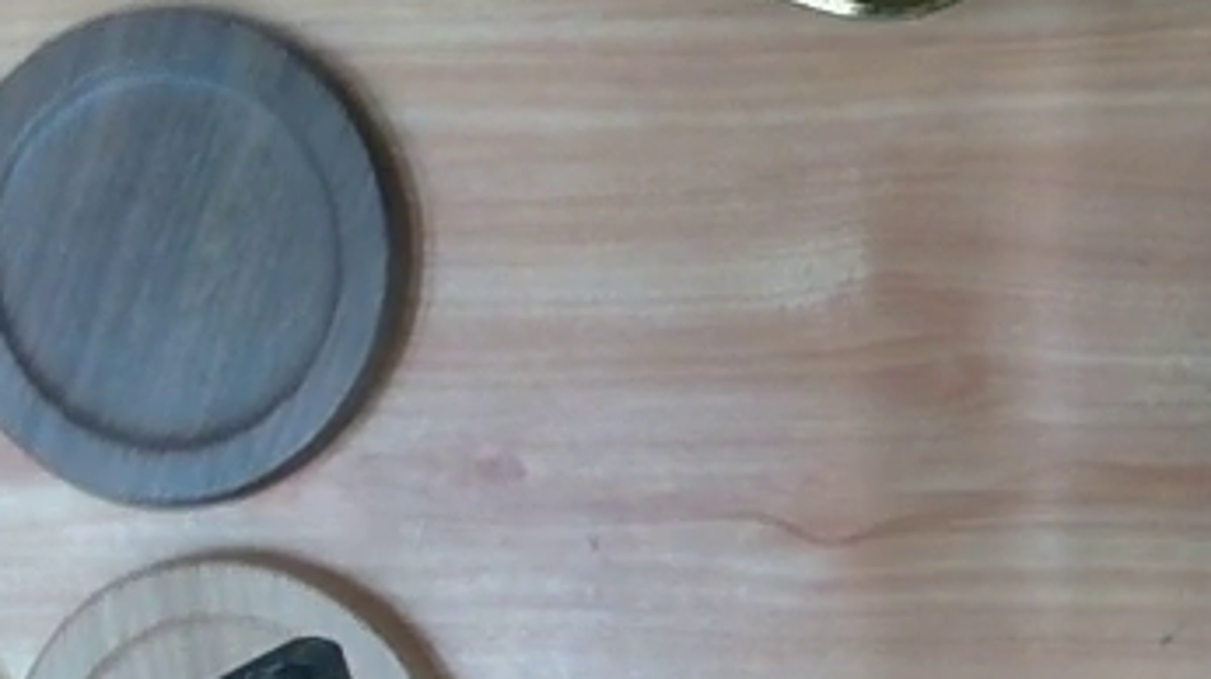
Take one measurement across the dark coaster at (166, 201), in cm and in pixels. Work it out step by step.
Real size ≈ 8.9 cm
Edge pixels: (171, 8), (171, 502)
Apparent size = 502 - 8 = 494 px
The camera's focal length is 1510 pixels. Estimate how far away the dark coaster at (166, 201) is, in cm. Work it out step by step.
Depth = focal length × real size / apparent size = 1510 × 8.9 / 494 = 27.2 cm
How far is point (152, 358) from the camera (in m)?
0.271
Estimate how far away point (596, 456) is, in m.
0.266
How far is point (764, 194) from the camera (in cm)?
26.0
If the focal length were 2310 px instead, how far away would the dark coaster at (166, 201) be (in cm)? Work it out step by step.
Depth = focal length × real size / apparent size = 2310 × 8.9 / 494 = 41.6 cm
